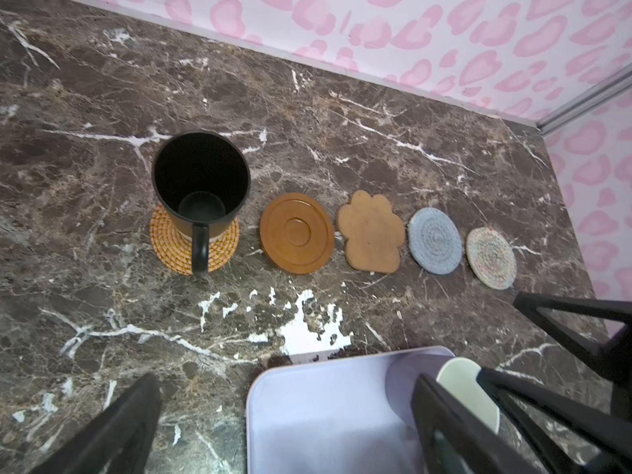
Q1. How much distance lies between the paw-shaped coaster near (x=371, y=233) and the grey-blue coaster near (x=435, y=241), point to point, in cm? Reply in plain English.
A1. The distance separating the paw-shaped coaster near (x=371, y=233) and the grey-blue coaster near (x=435, y=241) is roughly 12.2 centimetres.

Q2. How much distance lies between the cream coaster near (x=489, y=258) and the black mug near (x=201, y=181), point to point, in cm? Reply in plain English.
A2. The distance separating the cream coaster near (x=489, y=258) and the black mug near (x=201, y=181) is roughly 49.0 centimetres.

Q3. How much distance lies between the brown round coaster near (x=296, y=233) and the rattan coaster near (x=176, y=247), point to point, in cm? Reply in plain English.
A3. The distance separating the brown round coaster near (x=296, y=233) and the rattan coaster near (x=176, y=247) is roughly 15.6 centimetres.

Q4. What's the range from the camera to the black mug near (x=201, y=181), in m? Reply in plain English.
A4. Seen from the camera, the black mug near (x=201, y=181) lies at a depth of 0.323 metres.

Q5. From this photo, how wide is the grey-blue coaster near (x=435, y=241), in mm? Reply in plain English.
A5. The physical width of the grey-blue coaster near (x=435, y=241) comes out to 107 millimetres.

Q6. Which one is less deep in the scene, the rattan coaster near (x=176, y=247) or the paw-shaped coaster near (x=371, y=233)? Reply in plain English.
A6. Comparing the rattan coaster near (x=176, y=247) with the paw-shaped coaster near (x=371, y=233), the nearer to the camera is the rattan coaster.

